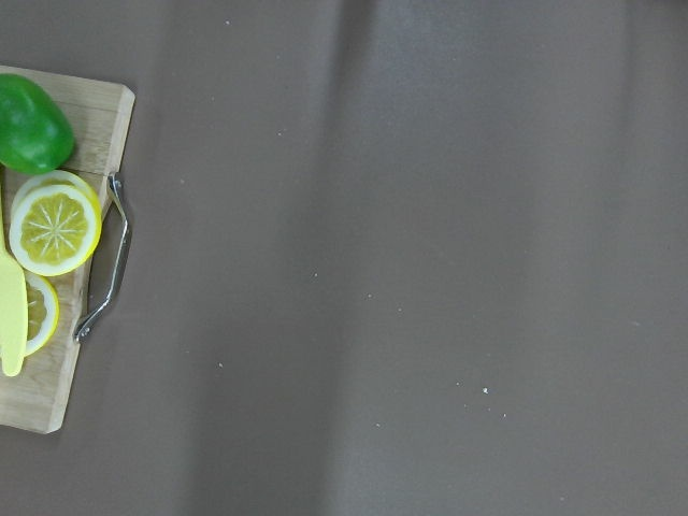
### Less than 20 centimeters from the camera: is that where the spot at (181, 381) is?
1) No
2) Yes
1

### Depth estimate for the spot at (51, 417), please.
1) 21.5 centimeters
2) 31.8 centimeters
2

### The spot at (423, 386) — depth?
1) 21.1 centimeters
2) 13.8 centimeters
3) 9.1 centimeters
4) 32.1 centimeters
4

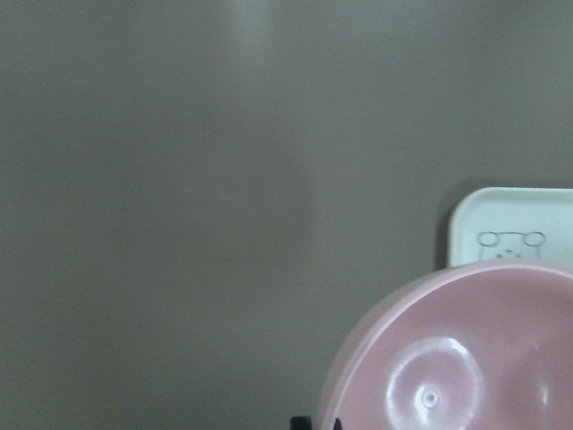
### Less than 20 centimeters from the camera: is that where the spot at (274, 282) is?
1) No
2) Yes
1

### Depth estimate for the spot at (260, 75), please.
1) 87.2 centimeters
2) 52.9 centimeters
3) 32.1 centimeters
3

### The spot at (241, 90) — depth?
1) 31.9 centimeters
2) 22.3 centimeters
1

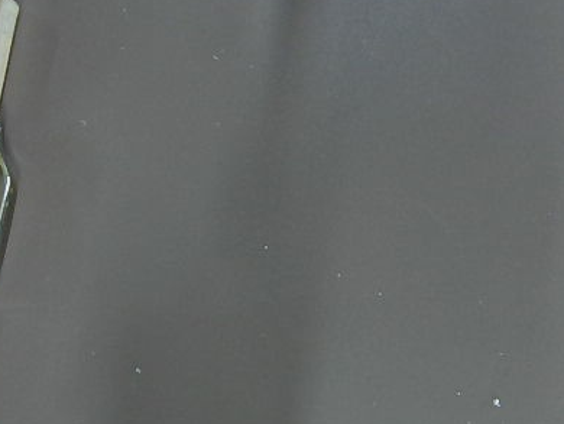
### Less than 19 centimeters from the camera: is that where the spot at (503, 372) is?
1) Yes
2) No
2

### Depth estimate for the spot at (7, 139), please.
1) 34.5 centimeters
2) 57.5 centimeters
1

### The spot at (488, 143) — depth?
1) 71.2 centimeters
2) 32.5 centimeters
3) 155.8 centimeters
2

